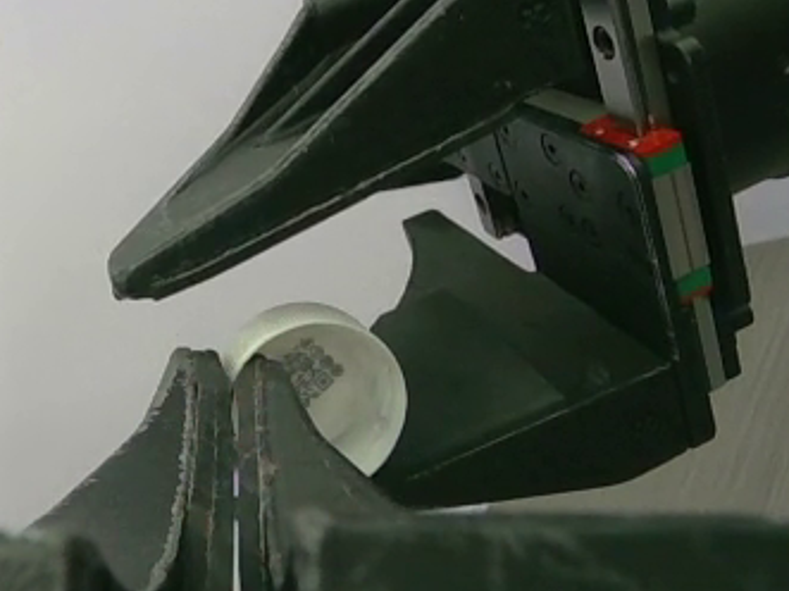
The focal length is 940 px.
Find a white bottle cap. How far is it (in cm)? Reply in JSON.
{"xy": [344, 375], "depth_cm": 15.6}
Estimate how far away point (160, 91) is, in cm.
79.9
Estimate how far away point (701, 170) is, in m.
0.16
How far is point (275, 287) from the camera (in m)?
0.83
